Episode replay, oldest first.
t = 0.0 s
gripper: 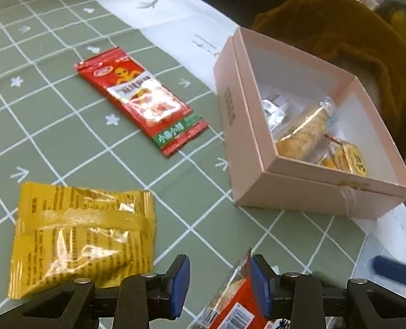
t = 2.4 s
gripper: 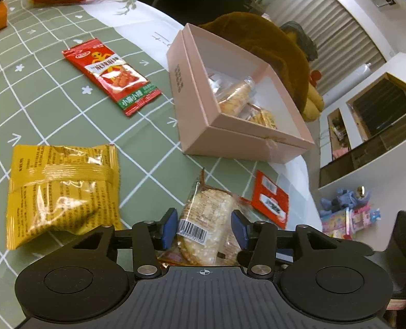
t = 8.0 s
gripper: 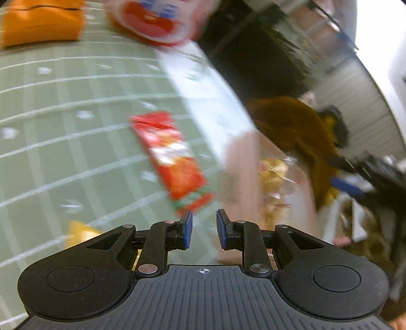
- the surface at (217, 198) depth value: 25.8 centimeters.
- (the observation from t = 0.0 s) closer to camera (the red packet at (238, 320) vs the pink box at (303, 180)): The red packet.
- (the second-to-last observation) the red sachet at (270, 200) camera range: 24.1 centimeters.
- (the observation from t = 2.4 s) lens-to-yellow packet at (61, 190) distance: 10.4 centimeters.
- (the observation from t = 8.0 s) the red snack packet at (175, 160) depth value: 22.9 centimeters.
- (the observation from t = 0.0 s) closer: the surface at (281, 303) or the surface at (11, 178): The surface at (281, 303).
